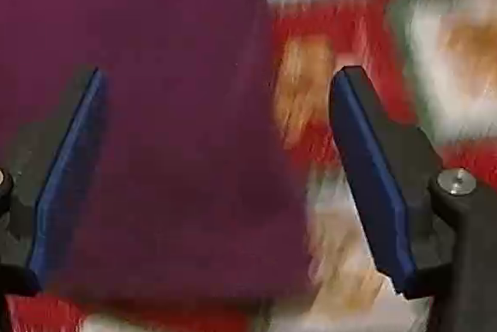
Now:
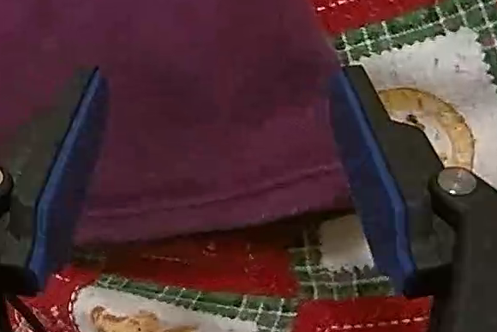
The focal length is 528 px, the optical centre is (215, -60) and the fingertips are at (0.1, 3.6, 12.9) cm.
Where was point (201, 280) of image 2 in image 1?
[179, 326]
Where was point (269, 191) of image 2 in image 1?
[240, 271]
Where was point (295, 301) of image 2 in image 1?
out of view
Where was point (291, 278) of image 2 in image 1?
out of view
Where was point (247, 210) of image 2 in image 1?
[221, 282]
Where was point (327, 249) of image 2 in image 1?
[274, 321]
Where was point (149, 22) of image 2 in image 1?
[157, 124]
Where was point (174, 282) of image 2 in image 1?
[157, 325]
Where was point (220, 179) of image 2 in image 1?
[205, 262]
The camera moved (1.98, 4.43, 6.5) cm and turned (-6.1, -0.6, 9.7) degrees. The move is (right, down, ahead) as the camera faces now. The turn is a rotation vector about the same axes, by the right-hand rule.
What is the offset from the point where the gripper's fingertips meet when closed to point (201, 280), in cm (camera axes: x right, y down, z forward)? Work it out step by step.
Match in image 1: (179, 326)
Lens distortion: too large to triangulate
Depth by eye ≈ 15.1 cm
Right of the camera ≈ -0.5 cm
Down from the camera ≈ 11.4 cm
Offset = (right, down, depth) − fingertips = (-0.5, 11.4, 15.1) − (0.1, 3.6, 12.9) = (-0.6, 7.8, 2.2) cm
Between the fingers? no
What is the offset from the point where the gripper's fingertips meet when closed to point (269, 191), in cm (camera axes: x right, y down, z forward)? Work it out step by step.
Match in image 1: (240, 271)
Lens distortion: too large to triangulate
Depth by eye ≈ 15.4 cm
Right of the camera ≈ 1.7 cm
Down from the camera ≈ 8.0 cm
Offset = (right, down, depth) − fingertips = (1.7, 8.0, 15.4) − (0.1, 3.6, 12.9) = (1.6, 4.4, 2.5) cm
Between the fingers? no
